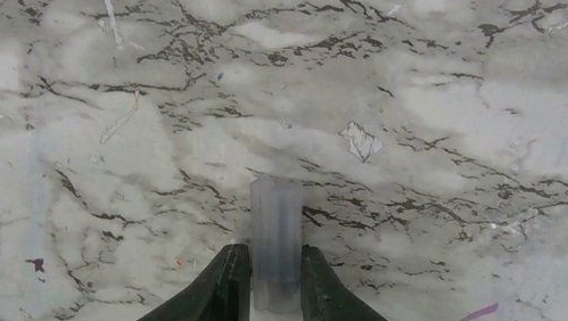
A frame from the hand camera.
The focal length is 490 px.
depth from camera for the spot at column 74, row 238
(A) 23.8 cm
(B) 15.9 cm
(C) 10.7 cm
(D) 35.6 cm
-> (B) 15.9 cm
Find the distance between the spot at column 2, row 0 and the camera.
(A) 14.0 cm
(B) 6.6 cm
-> (A) 14.0 cm
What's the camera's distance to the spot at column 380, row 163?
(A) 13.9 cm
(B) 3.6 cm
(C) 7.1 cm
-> (A) 13.9 cm
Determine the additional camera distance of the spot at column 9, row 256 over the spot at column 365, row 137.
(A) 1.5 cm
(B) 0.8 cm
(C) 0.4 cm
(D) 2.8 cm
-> (D) 2.8 cm
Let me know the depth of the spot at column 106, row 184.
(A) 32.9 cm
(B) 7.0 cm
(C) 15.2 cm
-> (C) 15.2 cm
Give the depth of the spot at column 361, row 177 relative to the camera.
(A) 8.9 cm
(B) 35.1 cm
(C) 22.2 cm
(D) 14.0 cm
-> (D) 14.0 cm
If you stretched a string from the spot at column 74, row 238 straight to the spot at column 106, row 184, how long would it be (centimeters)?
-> 2.3 cm
